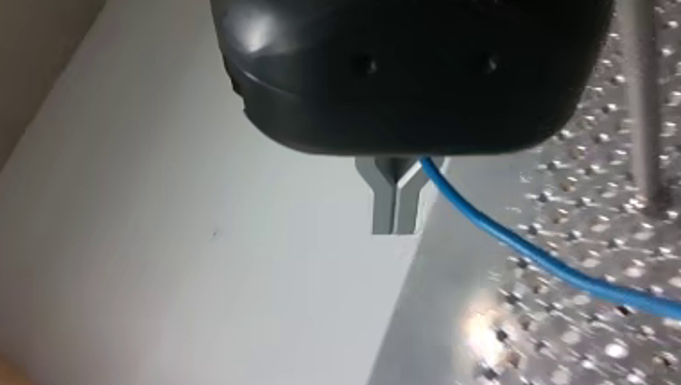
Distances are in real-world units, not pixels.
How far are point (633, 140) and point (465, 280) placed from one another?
0.113 metres

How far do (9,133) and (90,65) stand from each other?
373mm

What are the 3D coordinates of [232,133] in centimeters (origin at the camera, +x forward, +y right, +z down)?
(151.8, -30.0, -16.4)

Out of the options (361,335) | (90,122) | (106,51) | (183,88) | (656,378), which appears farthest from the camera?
(106,51)

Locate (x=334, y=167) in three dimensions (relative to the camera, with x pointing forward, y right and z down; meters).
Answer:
(1.290, -0.015, -0.059)

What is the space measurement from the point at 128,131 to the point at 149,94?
14.4 cm

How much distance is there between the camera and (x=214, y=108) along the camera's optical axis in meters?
1.607

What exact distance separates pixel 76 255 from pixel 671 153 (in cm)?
161.2

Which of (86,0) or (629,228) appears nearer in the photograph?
(629,228)

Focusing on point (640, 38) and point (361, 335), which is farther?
point (361, 335)

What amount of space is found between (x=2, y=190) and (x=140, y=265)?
0.853 m

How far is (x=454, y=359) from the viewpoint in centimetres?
28.2

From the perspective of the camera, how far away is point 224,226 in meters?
1.366

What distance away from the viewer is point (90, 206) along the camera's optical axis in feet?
5.445

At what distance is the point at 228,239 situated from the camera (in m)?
1.340

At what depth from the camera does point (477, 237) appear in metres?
0.307

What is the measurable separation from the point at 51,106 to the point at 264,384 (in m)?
1.503

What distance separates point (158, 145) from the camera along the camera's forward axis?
1.645 meters

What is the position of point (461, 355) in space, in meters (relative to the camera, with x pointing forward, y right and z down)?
(0.281, 0.063, 0.085)

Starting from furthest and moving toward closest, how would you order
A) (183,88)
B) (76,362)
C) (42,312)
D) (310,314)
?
(183,88)
(42,312)
(76,362)
(310,314)

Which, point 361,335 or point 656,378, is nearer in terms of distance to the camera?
point 656,378

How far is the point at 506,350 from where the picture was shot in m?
0.272

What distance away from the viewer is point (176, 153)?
1590 millimetres
